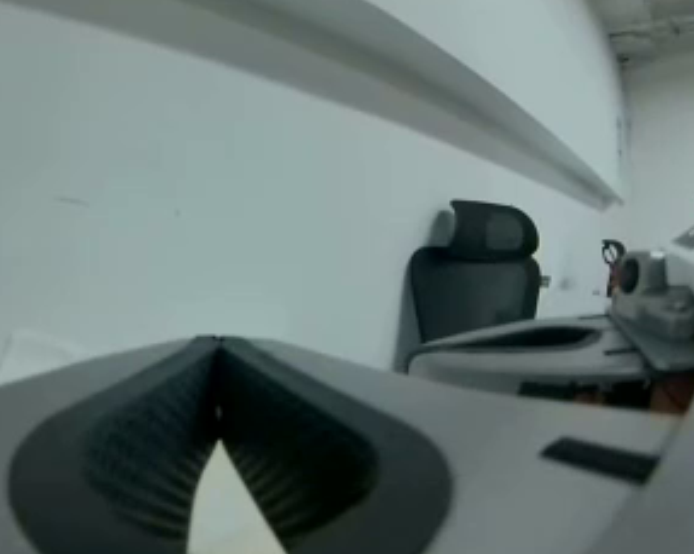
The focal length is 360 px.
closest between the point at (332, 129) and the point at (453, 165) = The point at (332, 129).
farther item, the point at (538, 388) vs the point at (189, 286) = The point at (189, 286).
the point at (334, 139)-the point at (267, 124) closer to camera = The point at (267, 124).
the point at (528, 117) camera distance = 128 centimetres.
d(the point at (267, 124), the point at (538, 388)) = 64 centimetres.
